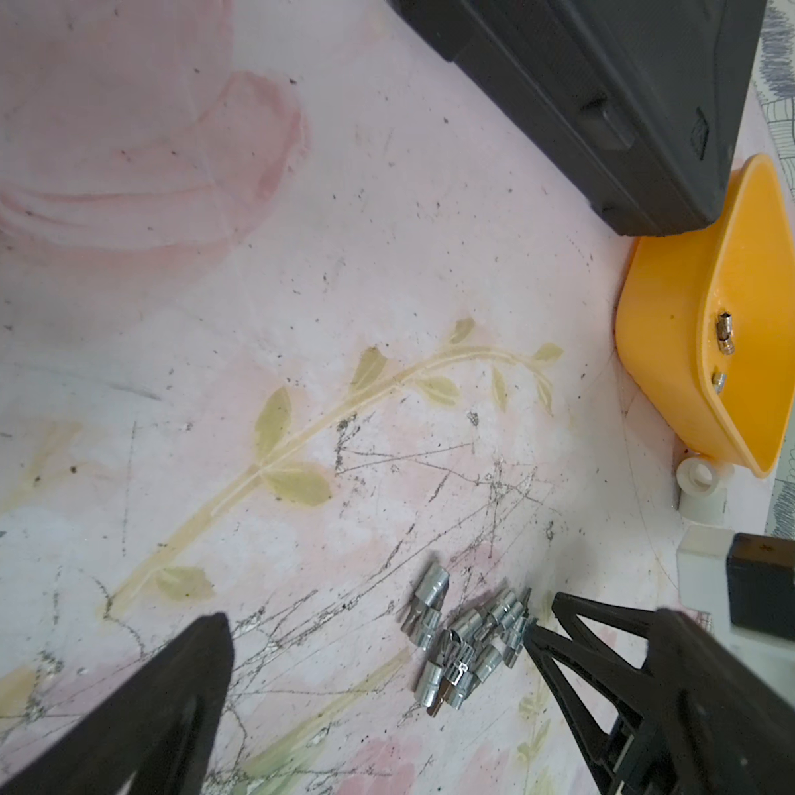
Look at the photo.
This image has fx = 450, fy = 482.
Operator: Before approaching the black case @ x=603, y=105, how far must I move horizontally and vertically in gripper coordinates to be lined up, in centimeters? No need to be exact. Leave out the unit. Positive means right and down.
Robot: (7, -10)
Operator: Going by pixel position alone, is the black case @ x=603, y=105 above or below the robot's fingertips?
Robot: above
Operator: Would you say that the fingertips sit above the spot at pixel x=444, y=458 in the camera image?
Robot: no
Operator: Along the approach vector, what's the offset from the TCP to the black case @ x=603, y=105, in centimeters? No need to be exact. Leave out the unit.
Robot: 16
